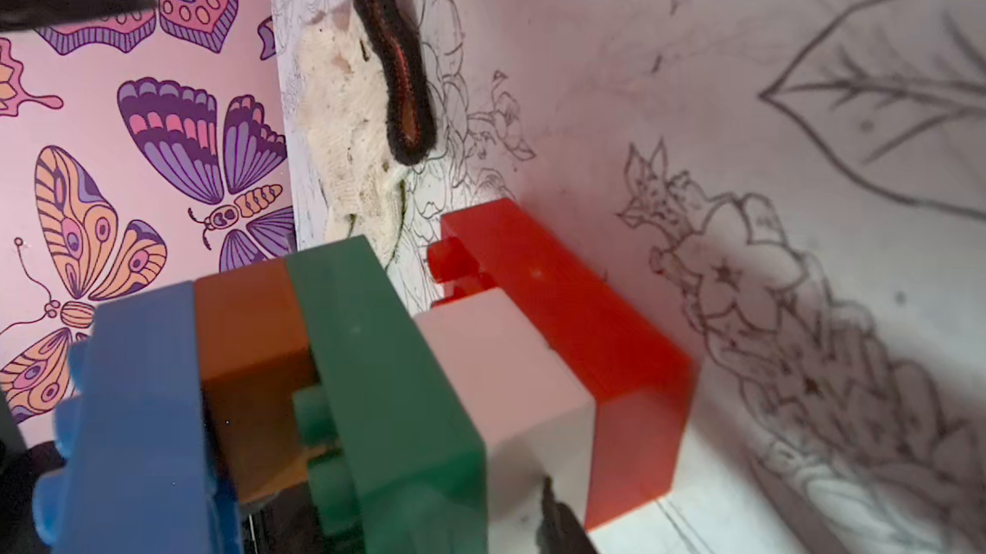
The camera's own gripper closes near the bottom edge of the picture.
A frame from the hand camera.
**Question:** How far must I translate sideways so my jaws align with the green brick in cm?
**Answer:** Roughly 0.4 centimeters to the left for the green brick.

